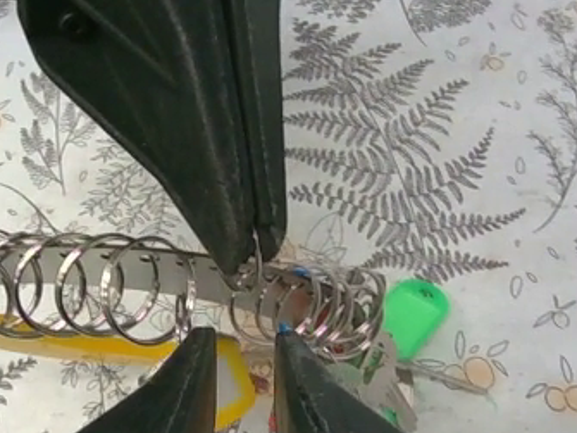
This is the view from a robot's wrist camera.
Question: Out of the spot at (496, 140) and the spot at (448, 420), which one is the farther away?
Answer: In this photo, of the spot at (496, 140) and the spot at (448, 420), the more distant one is the spot at (496, 140).

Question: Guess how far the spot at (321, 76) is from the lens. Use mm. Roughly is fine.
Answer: By my estimate, the spot at (321, 76) is 325 mm from the camera.

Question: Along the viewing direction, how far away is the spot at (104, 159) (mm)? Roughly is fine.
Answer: Measured from the camera, the spot at (104, 159) is 295 mm away.

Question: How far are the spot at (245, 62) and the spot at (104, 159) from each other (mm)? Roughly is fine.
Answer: The distance from the spot at (245, 62) to the spot at (104, 159) is 184 mm.

